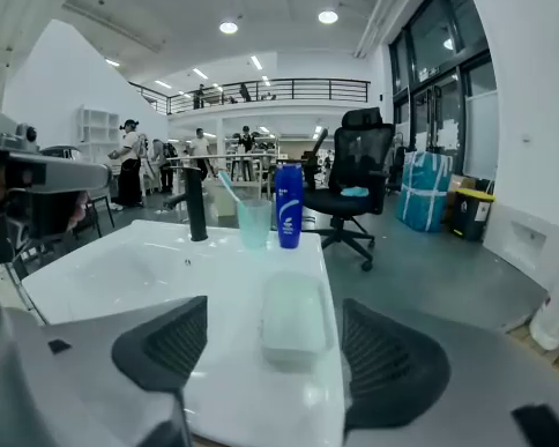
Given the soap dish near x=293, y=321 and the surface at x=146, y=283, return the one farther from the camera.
The surface at x=146, y=283
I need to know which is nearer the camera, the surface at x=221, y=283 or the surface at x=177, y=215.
The surface at x=221, y=283
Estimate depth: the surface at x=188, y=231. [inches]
17.7 in
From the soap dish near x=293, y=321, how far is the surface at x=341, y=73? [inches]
264.0 in
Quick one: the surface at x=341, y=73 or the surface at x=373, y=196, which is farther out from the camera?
The surface at x=341, y=73
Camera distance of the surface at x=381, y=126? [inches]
43.0 in
